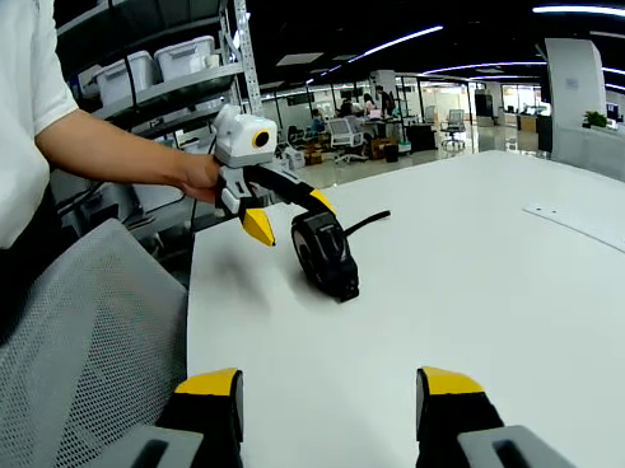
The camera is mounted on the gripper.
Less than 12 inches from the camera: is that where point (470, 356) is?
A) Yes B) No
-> A)
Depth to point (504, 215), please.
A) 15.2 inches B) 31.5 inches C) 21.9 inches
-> A)
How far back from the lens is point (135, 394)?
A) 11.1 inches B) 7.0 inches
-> B)
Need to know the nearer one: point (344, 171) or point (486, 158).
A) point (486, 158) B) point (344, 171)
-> A)
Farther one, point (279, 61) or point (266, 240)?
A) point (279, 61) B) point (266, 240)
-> A)
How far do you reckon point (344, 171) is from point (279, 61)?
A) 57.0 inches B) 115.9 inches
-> B)
